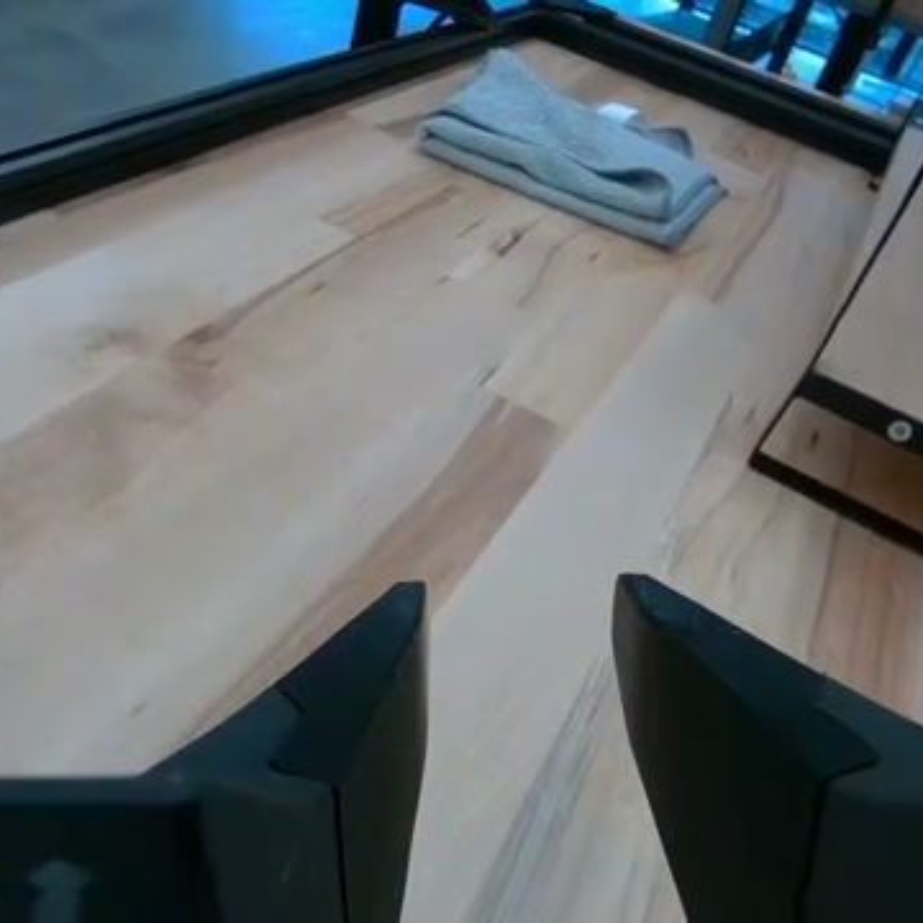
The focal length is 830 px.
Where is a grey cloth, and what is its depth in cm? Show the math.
Position in the image: (614, 170)
Edges: (453, 97), (711, 204)
Apparent size = sqrt((711 - 453)**2 + (204 - 97)**2) = 279 px
Actual size ~ 16.2 cm
Depth = focal length * actual size / apparent size = 830 * 16.2 / 279 = 48.2 cm
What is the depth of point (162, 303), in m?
0.31
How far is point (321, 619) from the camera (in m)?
0.22
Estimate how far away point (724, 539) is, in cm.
27.9
